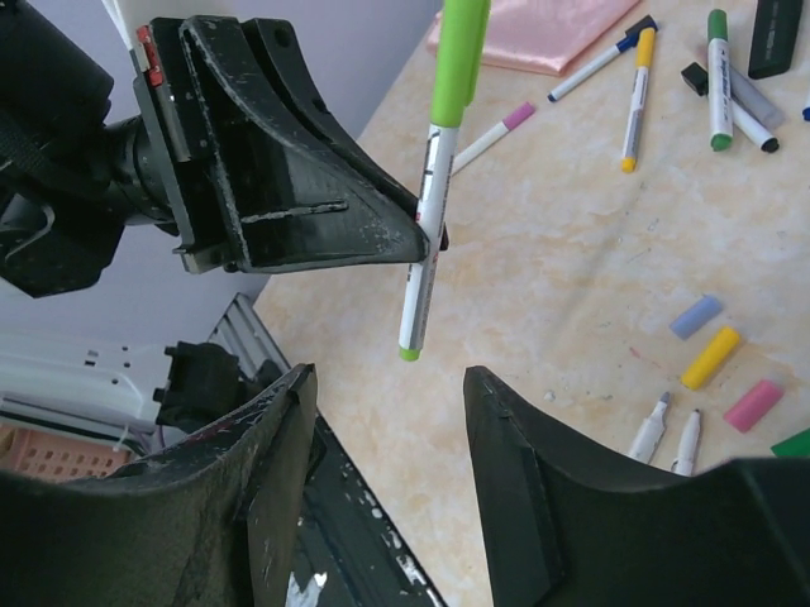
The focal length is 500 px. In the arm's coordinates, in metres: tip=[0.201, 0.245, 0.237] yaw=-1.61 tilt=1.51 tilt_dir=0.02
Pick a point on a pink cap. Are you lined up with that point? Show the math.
Pink cap: at (761, 398)
Where the gripper would land, going straight down: (652, 508)
Gap right in the image ≈ 0.073 m
Gap up in the image ≈ 0.043 m
Image right, in the arm's axes = (cos(yaw), sin(yaw)) = (cos(-1.61), sin(-1.61)) = (-0.039, -0.999)
Image up, in the arm's axes = (-sin(yaw), cos(yaw)) = (0.999, -0.039)
Move = gap right · image right + gap up · image up = 0.073 · (-0.039, -0.999) + 0.043 · (0.999, -0.039) = (0.040, -0.075) m
New position = tip + move = (0.201, 0.245) + (0.040, -0.075) = (0.241, 0.170) m
Distance to move = √(0.040² + (-0.075)²) = 0.085 m
Lined up (within 0.02 m)? 0.085 ≥ 0.02, so no
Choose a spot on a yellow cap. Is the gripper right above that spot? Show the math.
Yellow cap: at (722, 347)
Where the gripper would land, going straight down: (652, 508)
Gap right in the image ≈ 0.066 m
Gap up in the image ≈ 0.076 m
Image right, in the arm's axes = (cos(yaw), sin(yaw)) = (cos(-1.61), sin(-1.61)) = (-0.039, -0.999)
Image up, in the arm's axes = (-sin(yaw), cos(yaw)) = (0.999, -0.039)
Move = gap right · image right + gap up · image up = 0.066 · (-0.039, -0.999) + 0.076 · (0.999, -0.039) = (0.073, -0.069) m
New position = tip + move = (0.201, 0.245) + (0.073, -0.069) = (0.274, 0.176) m
Distance to move = √(0.073² + (-0.069)²) = 0.100 m
Lined up (within 0.02 m)? 0.100 ≥ 0.02, so no
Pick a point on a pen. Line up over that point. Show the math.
Pen: at (648, 34)
Where the gripper would land, going straight down: (652, 508)
Gap right in the image ≈ 0.110 m
Gap up in the image ≈ 0.363 m
Image right, in the arm's axes = (cos(yaw), sin(yaw)) = (cos(-1.61), sin(-1.61)) = (-0.039, -0.999)
Image up, in the arm's axes = (-sin(yaw), cos(yaw)) = (0.999, -0.039)
Move = gap right · image right + gap up · image up = 0.110 · (-0.039, -0.999) + 0.363 · (0.999, -0.039) = (0.358, -0.124) m
New position = tip + move = (0.201, 0.245) + (0.358, -0.124) = (0.559, 0.121) m
Distance to move = √(0.358² + (-0.124)²) = 0.379 m
Lined up to begin with (within 0.02 m)? 0.379 ≥ 0.02, so no
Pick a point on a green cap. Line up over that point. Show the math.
Green cap: at (718, 24)
Where the gripper would land, going straight down: (652, 508)
Gap right in the image ≈ 0.149 m
Gap up in the image ≈ 0.309 m
Image right, in the arm's axes = (cos(yaw), sin(yaw)) = (cos(-1.61), sin(-1.61)) = (-0.039, -0.999)
Image up, in the arm's axes = (-sin(yaw), cos(yaw)) = (0.999, -0.039)
Move = gap right · image right + gap up · image up = 0.149 · (-0.039, -0.999) + 0.309 · (0.999, -0.039) = (0.303, -0.161) m
New position = tip + move = (0.201, 0.245) + (0.303, -0.161) = (0.504, 0.084) m
Distance to move = √(0.303² + (-0.161)²) = 0.343 m
Lined up to begin with (within 0.02 m)? 0.343 ≥ 0.02, so no
